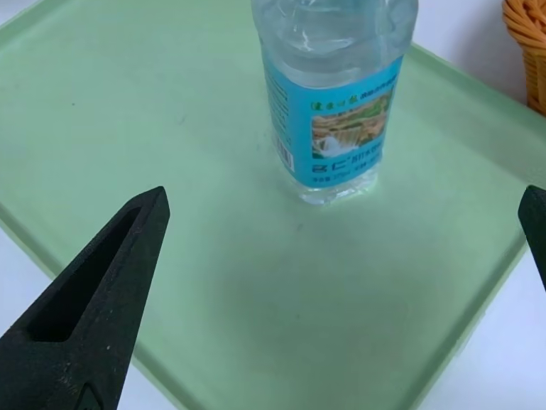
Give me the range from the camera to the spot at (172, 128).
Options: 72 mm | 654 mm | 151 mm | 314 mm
314 mm
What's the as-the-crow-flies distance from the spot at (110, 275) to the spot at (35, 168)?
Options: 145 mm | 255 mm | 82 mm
255 mm
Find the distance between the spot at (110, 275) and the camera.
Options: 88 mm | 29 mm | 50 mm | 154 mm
88 mm
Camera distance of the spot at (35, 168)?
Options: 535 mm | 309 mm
309 mm
